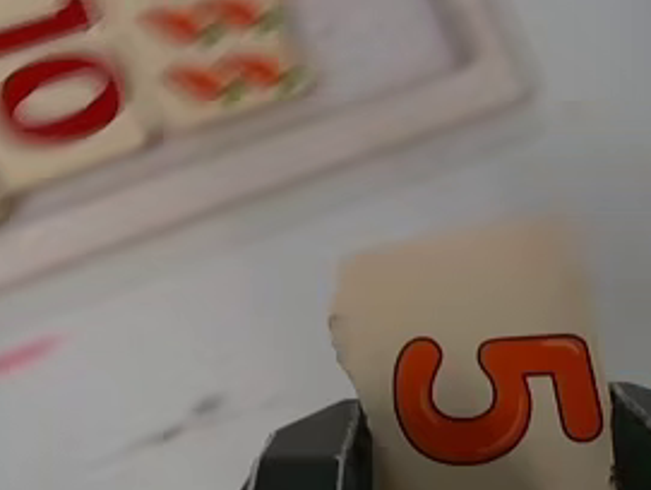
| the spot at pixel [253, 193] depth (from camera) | 16.4 cm |
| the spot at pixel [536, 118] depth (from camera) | 17.1 cm |
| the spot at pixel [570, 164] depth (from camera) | 16.9 cm |
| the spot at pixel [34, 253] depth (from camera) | 15.9 cm |
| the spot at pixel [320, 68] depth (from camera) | 16.9 cm |
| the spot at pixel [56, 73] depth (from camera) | 16.4 cm |
